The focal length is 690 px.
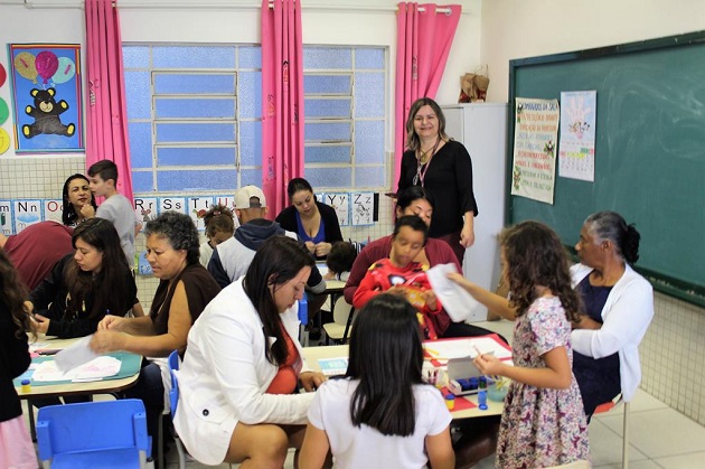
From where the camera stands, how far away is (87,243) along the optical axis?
11.3ft

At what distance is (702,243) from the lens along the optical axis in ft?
13.0

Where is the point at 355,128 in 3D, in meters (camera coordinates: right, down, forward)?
(0.03, -1.05, 6.79)

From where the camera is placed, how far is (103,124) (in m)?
6.09

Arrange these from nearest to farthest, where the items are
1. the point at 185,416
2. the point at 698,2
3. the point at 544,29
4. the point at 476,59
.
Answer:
1. the point at 185,416
2. the point at 698,2
3. the point at 544,29
4. the point at 476,59

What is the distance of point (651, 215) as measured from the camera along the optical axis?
4.36 metres

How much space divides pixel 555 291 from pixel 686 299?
212 cm

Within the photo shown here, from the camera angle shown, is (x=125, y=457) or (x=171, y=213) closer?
(x=125, y=457)

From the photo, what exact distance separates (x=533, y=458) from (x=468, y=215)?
2.28 metres

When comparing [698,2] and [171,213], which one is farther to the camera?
[698,2]

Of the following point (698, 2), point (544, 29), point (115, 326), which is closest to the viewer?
point (115, 326)

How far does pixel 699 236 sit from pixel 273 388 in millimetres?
2719

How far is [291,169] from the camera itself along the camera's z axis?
20.9 ft

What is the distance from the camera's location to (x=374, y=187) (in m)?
6.90

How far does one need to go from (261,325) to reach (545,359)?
1.03 m

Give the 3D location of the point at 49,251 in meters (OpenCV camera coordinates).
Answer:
(-1.82, 0.10, 4.12)

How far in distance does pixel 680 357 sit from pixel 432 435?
9.53ft

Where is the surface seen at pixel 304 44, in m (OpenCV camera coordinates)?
(-0.44, -1.78, 6.43)

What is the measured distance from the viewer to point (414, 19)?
6395 mm

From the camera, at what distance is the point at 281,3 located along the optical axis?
20.2 feet

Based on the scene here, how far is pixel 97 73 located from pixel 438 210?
3.32m

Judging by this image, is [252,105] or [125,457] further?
[252,105]

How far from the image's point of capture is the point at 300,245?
8.60 ft
